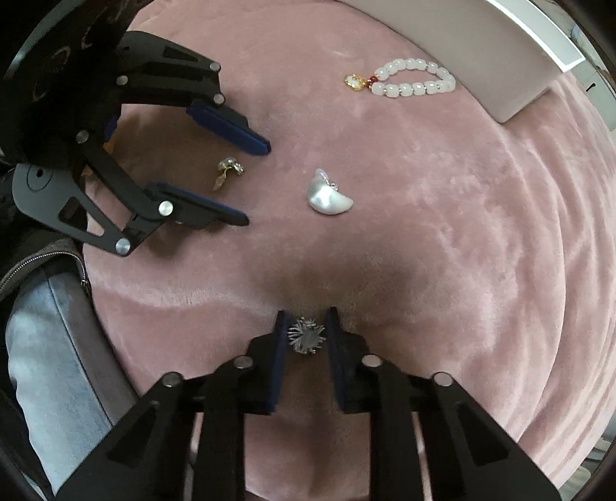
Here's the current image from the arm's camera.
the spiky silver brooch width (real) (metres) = 0.02
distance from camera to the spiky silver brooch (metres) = 0.11
